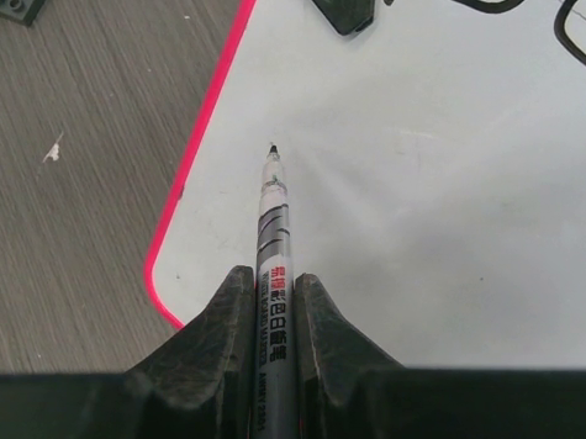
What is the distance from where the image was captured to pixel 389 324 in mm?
227

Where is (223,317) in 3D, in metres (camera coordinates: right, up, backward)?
(-0.014, -0.020, -0.107)

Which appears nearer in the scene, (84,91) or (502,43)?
(502,43)

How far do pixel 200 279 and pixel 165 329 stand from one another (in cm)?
5.7

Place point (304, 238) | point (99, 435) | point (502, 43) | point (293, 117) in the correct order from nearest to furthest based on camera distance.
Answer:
1. point (99, 435)
2. point (502, 43)
3. point (293, 117)
4. point (304, 238)

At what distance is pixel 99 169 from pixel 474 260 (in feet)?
0.81

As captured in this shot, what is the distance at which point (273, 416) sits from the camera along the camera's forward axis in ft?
0.30

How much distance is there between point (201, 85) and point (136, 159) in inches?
2.56

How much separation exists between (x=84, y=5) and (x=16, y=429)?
396 mm

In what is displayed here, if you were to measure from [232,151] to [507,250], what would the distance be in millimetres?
120

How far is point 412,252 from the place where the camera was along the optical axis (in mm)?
207

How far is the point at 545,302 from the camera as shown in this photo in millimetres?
186

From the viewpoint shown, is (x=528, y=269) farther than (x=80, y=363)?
No

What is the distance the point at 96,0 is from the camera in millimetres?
370

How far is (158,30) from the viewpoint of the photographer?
36.2 cm

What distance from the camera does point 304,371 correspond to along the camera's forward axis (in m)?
0.09

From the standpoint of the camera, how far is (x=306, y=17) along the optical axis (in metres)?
0.19

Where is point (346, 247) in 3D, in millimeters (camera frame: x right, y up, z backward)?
(22, -12, -223)

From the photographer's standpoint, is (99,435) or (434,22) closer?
(99,435)

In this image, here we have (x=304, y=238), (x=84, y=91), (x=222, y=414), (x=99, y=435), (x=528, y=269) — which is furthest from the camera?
(x=84, y=91)

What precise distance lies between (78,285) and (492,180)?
0.831ft

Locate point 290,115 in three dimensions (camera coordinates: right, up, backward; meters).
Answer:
(-0.001, 0.041, -0.212)

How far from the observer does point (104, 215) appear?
336 mm
